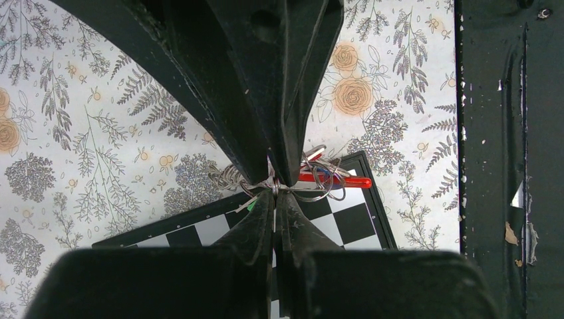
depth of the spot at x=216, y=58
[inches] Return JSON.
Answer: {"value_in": 3.7}
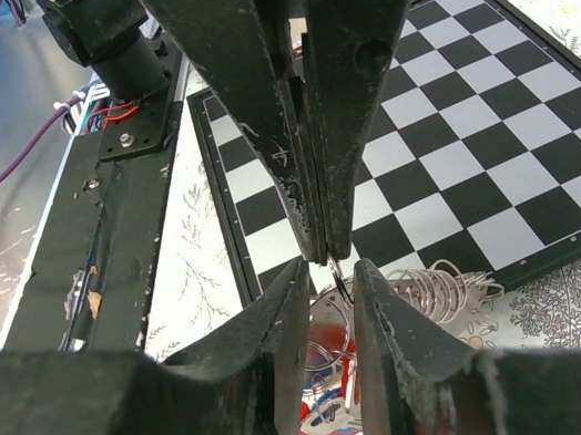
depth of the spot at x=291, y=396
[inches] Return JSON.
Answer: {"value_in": 4.0}
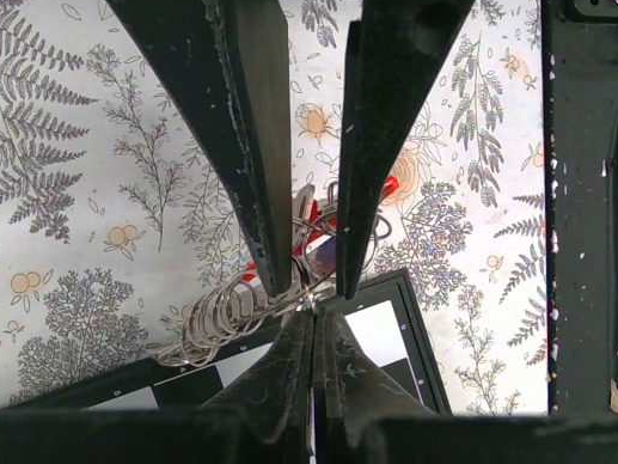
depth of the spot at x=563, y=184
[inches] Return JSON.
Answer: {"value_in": 13.2}
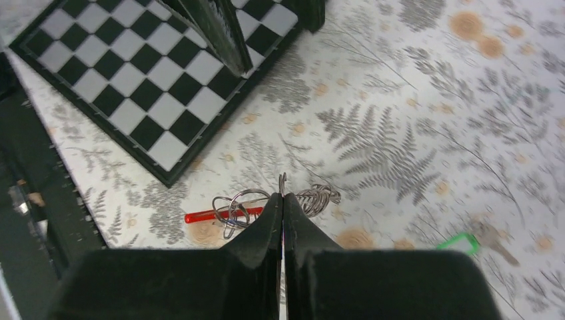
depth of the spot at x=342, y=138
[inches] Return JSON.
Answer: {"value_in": 13.7}
